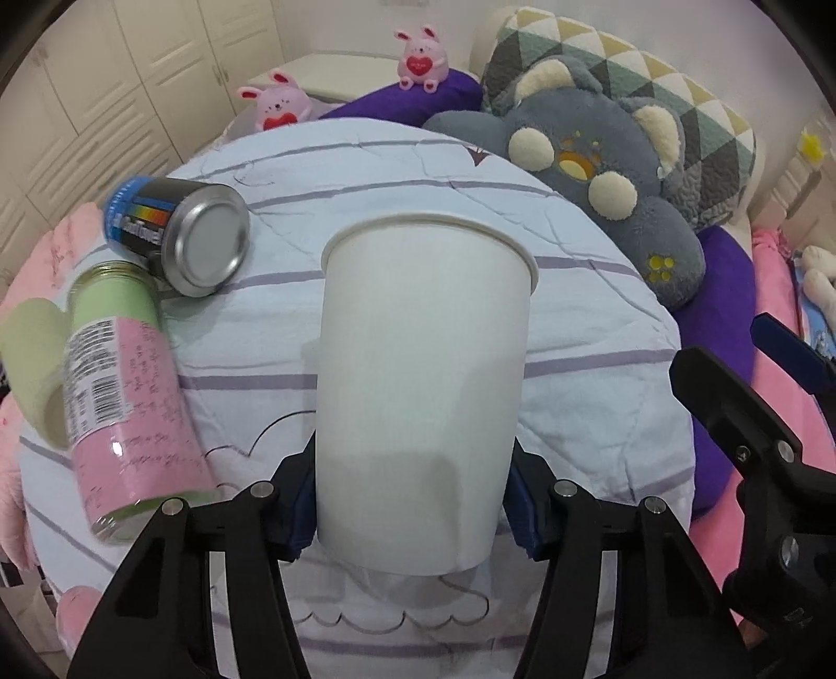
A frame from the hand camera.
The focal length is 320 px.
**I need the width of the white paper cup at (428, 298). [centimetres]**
5.6 cm

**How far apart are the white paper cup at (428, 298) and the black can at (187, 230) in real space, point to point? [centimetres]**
13.1 cm

